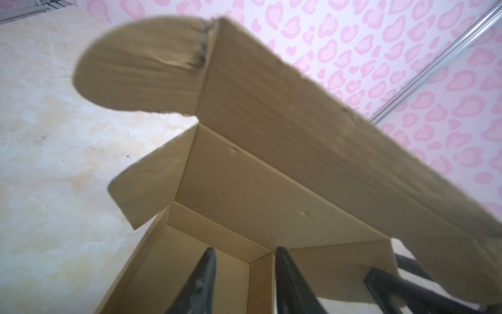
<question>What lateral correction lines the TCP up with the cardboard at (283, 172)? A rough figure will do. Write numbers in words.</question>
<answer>two centimetres to the right</answer>
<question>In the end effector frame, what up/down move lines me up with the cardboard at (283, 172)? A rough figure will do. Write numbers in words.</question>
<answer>four centimetres up</answer>
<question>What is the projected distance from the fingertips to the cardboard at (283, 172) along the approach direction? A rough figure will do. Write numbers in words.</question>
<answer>two centimetres</answer>
